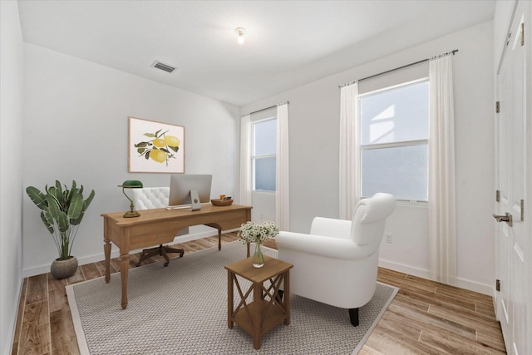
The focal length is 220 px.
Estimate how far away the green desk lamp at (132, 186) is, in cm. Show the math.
Edge pixels: (129, 179), (136, 217)
Actual size ≈ 39.2 cm
Size in the image = √((136 − 129)² + (217 − 179)²) = 39 px
Distance from the camera = focal length × actual size ÷ size in the image = 220 × 39.2 ÷ 39 = 221.1 cm
